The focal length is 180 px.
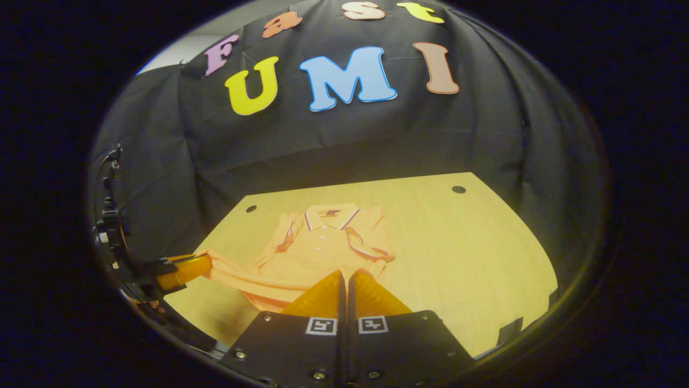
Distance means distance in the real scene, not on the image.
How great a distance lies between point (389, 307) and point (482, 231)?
1.383 ft

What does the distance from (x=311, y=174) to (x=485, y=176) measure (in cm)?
79.3

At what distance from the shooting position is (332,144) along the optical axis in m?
0.670

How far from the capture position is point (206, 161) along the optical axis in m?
0.739

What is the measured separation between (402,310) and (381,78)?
0.738m

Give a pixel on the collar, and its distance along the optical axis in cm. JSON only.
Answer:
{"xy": [328, 216], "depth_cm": 51.8}

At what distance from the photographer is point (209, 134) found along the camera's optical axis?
661 mm

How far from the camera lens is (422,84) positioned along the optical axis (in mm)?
473

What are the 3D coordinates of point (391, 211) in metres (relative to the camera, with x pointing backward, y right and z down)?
(-0.497, 0.136, 0.044)

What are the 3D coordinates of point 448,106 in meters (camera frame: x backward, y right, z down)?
(-0.502, 0.415, -0.417)

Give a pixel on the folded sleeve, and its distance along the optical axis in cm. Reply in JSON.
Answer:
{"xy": [366, 248], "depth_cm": 36.5}

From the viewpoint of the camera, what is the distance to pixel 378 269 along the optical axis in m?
0.324

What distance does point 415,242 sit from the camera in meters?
0.375

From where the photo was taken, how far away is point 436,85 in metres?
0.456

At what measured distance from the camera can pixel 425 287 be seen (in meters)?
0.265

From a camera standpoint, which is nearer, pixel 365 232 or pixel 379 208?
pixel 365 232

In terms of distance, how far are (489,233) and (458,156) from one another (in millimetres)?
430

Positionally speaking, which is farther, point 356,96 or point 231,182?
point 231,182

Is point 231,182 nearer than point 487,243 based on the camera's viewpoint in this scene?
No
